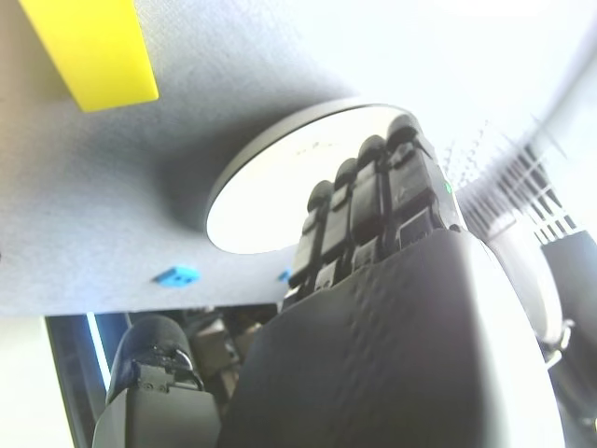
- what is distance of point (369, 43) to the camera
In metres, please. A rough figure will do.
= 0.17
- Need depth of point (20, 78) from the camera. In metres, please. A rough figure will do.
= 0.11
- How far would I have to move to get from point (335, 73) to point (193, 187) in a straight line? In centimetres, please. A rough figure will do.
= 12
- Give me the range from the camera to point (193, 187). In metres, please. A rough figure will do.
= 0.21
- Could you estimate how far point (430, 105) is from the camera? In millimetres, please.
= 268
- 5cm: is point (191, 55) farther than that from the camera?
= Yes.
